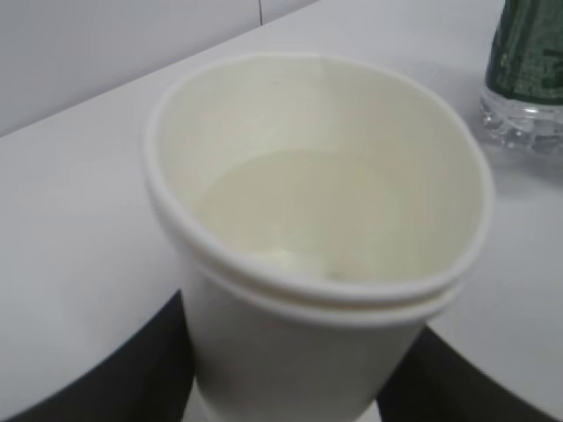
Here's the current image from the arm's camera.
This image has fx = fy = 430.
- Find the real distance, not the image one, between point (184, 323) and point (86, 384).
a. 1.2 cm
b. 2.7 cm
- b.
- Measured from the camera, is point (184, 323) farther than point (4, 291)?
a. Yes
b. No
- b.
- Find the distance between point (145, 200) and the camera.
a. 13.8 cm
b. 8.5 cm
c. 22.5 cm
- c.
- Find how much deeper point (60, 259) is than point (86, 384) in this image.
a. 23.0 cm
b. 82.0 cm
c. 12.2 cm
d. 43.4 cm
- c.
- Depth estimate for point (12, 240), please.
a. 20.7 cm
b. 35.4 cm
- a.
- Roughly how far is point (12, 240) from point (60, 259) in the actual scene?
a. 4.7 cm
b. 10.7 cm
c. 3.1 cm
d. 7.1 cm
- c.
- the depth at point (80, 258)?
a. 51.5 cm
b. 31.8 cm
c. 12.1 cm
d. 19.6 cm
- d.
